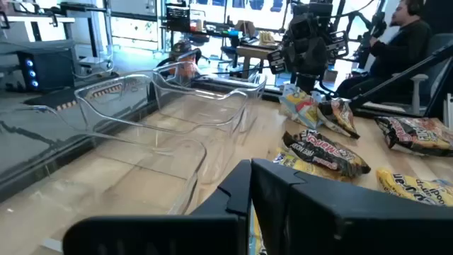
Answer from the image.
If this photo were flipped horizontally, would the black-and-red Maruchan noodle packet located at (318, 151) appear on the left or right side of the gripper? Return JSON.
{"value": "left"}
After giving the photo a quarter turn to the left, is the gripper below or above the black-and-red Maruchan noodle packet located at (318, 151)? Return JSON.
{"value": "below"}
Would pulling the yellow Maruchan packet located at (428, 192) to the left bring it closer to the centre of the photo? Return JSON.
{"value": "yes"}
